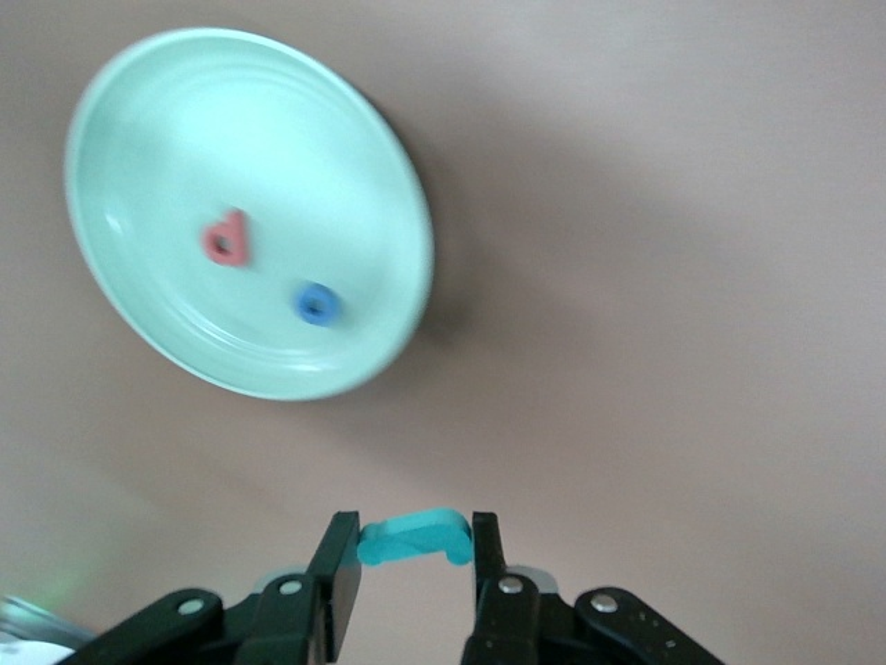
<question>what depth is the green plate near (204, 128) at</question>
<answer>28.5 centimetres</answer>
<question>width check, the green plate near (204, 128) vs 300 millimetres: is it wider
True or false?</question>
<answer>false</answer>
